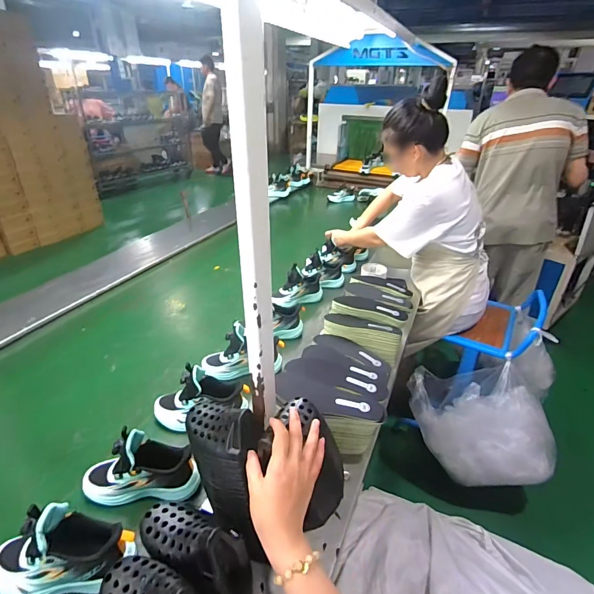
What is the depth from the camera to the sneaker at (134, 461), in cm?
64.1
